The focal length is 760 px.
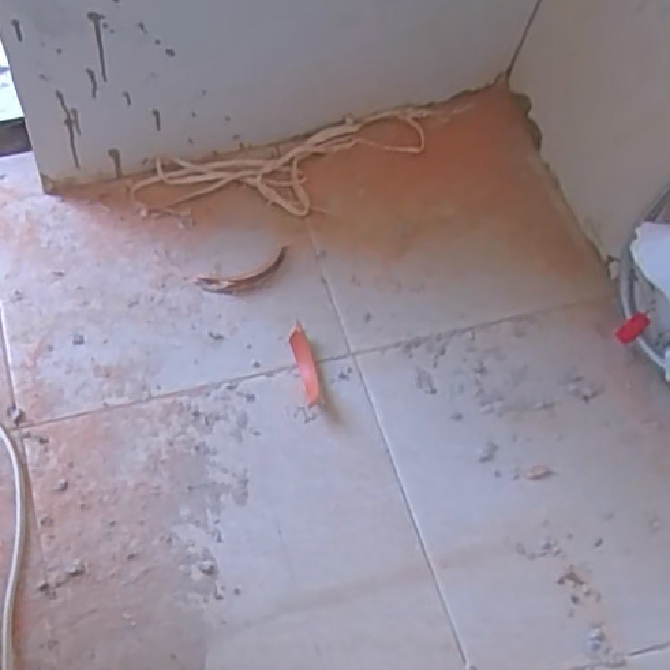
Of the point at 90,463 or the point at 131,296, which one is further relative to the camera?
the point at 131,296

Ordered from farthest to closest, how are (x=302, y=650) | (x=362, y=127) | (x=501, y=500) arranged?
(x=362, y=127) > (x=501, y=500) > (x=302, y=650)

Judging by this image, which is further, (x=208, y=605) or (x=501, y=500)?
(x=501, y=500)

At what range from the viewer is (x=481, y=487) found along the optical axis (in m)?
0.663

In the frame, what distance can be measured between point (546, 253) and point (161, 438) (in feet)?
1.406

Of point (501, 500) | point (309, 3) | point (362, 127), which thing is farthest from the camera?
point (362, 127)

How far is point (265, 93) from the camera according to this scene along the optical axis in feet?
2.550

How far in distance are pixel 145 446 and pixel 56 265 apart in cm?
21.1

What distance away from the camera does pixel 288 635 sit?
57.2 centimetres

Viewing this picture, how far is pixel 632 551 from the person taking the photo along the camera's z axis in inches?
25.90

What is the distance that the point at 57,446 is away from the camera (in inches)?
24.25

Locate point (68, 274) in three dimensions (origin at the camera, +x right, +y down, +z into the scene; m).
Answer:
(-0.255, -0.058, 0.711)

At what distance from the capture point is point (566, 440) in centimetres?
69.9

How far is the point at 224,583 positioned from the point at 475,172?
505 mm

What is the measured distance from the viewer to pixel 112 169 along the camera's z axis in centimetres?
76.4

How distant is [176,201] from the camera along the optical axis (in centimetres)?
77.5

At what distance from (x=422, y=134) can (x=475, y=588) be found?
485 millimetres

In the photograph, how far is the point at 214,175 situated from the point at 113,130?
0.114m

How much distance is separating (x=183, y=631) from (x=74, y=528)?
122 millimetres

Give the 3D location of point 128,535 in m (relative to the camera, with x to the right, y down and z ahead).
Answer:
(-0.167, 0.163, 0.589)

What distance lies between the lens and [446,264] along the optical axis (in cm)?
78.6

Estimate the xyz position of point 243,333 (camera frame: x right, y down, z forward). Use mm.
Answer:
(-86, 0, 704)

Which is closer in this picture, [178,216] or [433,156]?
[178,216]
